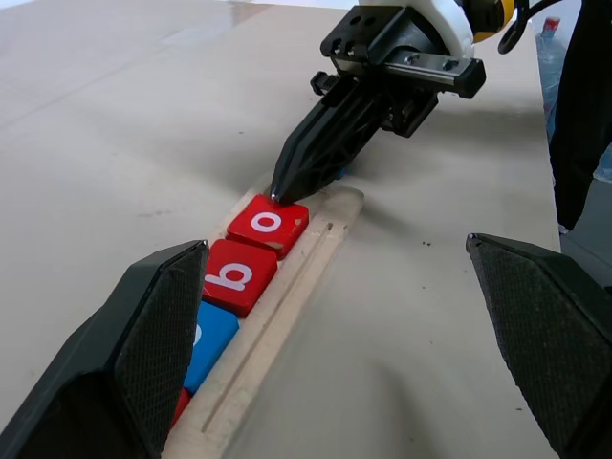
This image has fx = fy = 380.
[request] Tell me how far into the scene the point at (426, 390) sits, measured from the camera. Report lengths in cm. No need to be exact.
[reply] 13 cm or so.
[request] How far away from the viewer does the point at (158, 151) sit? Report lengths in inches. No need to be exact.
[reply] The depth is 10 in.
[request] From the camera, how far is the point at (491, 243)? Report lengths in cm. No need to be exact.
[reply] The point at (491, 243) sits about 9 cm away.
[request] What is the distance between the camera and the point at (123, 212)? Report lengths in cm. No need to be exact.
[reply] The point at (123, 212) sits about 21 cm away.
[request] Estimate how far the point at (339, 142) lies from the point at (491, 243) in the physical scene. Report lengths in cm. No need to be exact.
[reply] Just about 11 cm.
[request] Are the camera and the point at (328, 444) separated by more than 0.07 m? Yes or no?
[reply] yes
